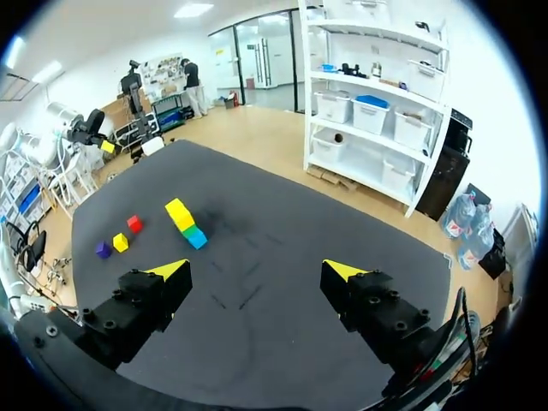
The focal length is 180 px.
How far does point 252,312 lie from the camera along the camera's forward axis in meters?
0.25

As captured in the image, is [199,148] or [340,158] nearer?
[199,148]

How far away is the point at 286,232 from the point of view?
14.55 inches

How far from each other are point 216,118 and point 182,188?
138.40 inches

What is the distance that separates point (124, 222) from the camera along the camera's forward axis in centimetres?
42.4

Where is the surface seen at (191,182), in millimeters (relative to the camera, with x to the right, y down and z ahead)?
(-222, -53, 535)

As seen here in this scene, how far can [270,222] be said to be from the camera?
39.4 cm

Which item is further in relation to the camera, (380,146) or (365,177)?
(380,146)

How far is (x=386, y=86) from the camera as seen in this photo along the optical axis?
2.734 ft

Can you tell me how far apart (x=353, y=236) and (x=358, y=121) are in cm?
116.4

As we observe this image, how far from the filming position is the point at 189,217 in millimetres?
311

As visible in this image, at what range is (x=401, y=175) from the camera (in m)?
1.11

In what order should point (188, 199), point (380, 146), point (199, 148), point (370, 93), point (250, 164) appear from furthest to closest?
point (380, 146), point (370, 93), point (199, 148), point (250, 164), point (188, 199)

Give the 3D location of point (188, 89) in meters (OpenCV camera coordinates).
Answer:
(-1.699, -2.544, 3.368)

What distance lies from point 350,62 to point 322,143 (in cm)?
89.5

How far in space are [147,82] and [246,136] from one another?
3020mm

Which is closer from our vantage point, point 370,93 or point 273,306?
point 273,306

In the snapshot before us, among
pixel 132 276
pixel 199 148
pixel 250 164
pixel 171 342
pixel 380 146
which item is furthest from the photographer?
pixel 380 146

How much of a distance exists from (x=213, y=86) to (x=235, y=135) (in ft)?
8.86

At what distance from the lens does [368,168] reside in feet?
4.70

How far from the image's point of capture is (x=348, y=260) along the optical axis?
303 mm

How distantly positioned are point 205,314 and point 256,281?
0.355ft

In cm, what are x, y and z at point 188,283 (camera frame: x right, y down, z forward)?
(-4.6, 5.3, 9.8)
